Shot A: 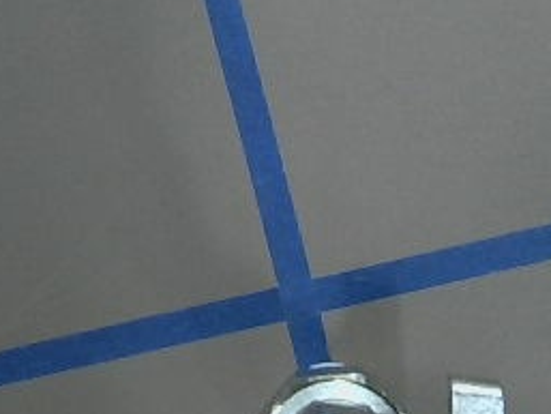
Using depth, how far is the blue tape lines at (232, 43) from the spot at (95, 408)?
11.4 cm

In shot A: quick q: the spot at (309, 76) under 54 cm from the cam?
yes

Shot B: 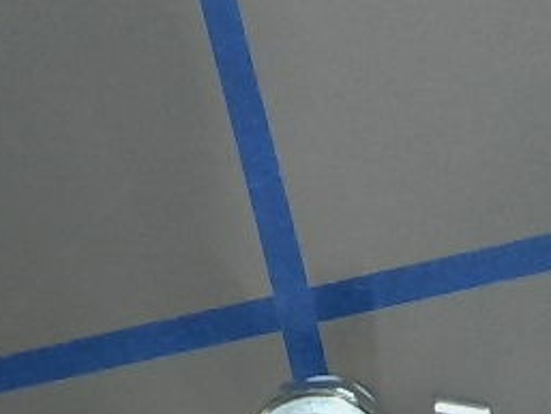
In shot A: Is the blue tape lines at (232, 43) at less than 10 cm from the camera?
no

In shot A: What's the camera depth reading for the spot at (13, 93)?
28.9 cm

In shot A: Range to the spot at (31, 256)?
29.2 cm

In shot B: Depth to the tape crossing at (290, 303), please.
27.6 cm

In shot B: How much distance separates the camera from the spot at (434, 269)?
27.4 cm

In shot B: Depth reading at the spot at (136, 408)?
28.0 cm

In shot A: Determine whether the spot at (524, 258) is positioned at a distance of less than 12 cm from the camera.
no

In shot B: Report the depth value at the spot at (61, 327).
27.9 cm

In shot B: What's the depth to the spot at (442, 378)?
27.6 cm

